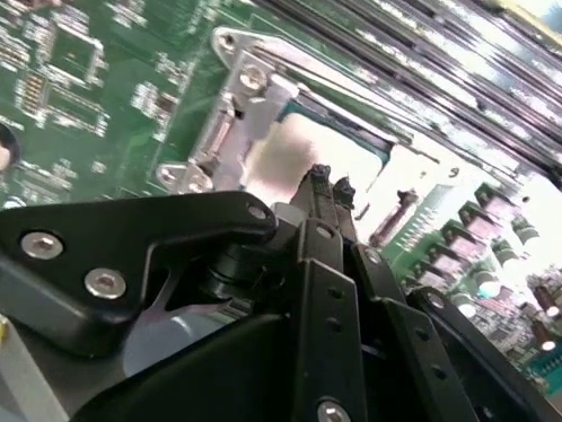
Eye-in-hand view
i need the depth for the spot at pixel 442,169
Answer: 16.6 cm
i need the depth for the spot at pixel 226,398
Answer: 6.5 cm
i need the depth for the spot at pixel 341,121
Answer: 15.7 cm
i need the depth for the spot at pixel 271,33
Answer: 14.7 cm
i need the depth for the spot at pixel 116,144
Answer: 17.2 cm
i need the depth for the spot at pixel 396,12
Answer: 14.0 cm
